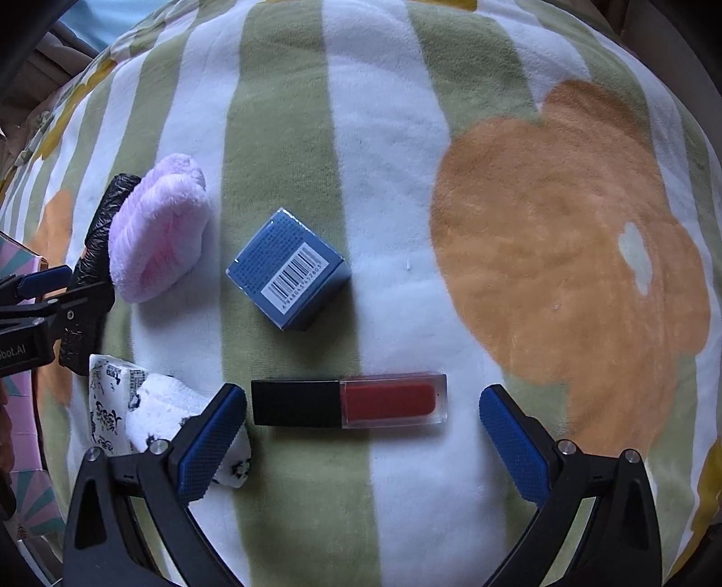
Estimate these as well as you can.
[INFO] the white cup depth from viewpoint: White cup not found
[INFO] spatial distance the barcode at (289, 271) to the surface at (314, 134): 8.9 centimetres
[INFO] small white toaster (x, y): No small white toaster visible
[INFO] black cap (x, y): (297, 403)
